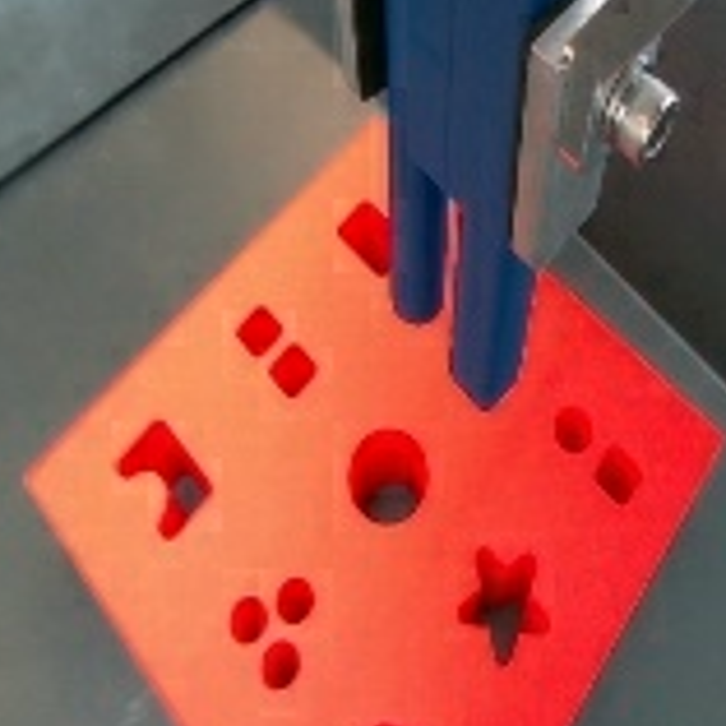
From the surface at column 506, row 455, how far is the surface at column 2, row 621, in mm? Roughly is fine. Answer in JSON. Answer: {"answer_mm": 251}
From the surface at column 580, row 399, how far is the surface at column 663, row 594, in mm? Roughly is fine. Answer in JSON. Answer: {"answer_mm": 86}
From the surface at column 515, row 552, how far is the surface at column 719, row 205, in mm? Roughly is fine. Answer in JSON. Answer: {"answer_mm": 177}
What's the distance from my viewpoint to the surface at column 2, row 621, in mm? Roughly is fine. Answer in JSON. Answer: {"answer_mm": 374}
camera to the surface at column 645, row 270 longer than camera to the surface at column 663, row 594? Answer in JSON. Answer: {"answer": true}
Find out if the surface at column 580, row 399 is farther than 100 millimetres from the camera
Answer in JSON. Answer: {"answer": true}
How much distance separates the camera from the surface at column 515, row 552, in mm? Roughly is fine. Answer in JSON. Answer: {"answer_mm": 315}
Find out if the surface at column 506, row 455 is farther than 500 millimetres from the camera
Answer in JSON. Answer: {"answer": false}
